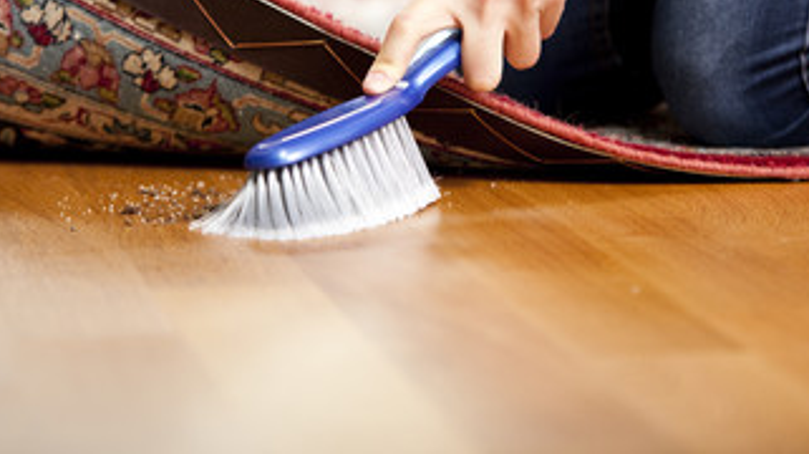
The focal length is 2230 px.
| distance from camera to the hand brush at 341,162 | 1.30 m. |
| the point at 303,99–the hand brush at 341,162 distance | 0.14 m. |
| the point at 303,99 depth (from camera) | 1.43 m. |
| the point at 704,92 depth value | 1.52 m. |
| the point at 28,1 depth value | 1.43 m. |
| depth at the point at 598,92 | 1.67 m. |
